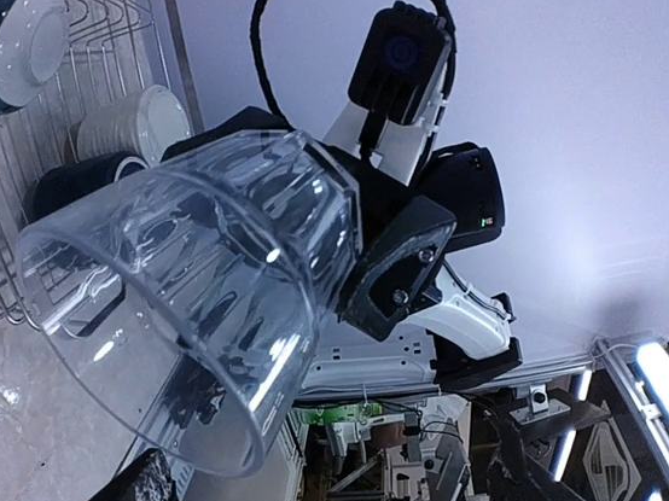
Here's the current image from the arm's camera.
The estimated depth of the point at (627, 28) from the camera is 19.8 inches.
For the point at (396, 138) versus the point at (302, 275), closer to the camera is the point at (302, 275).
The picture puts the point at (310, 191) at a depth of 5.2 inches.
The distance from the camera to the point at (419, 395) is 33.0 inches.
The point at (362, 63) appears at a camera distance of 7.3 inches.
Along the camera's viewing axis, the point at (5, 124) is 11.3 inches out.
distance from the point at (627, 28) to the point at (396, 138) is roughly 23.8 inches
